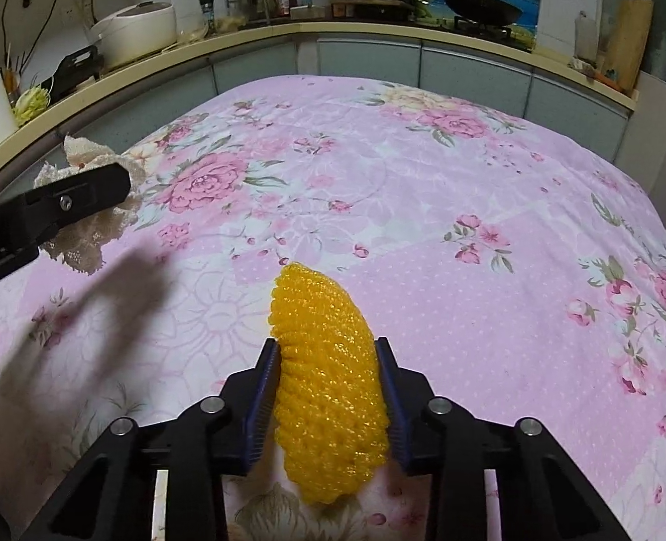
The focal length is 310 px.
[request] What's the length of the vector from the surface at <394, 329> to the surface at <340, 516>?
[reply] 0.085 m
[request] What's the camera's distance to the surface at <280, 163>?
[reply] 0.240 m
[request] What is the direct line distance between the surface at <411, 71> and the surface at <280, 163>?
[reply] 0.857 m
